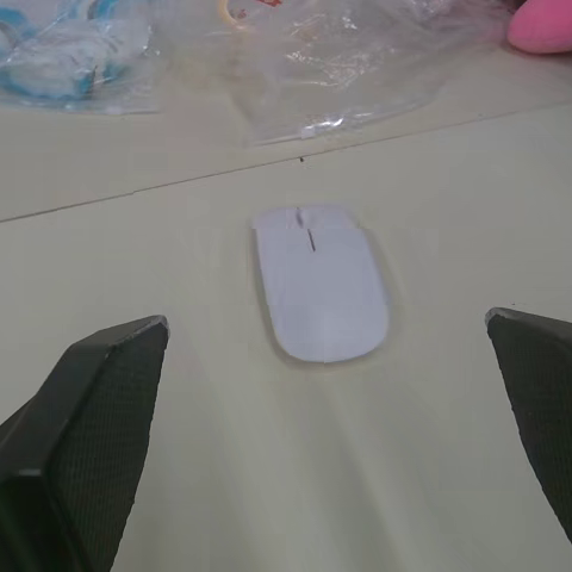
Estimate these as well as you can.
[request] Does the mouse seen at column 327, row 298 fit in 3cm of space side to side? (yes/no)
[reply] no
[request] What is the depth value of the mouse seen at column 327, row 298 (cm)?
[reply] 23.3cm
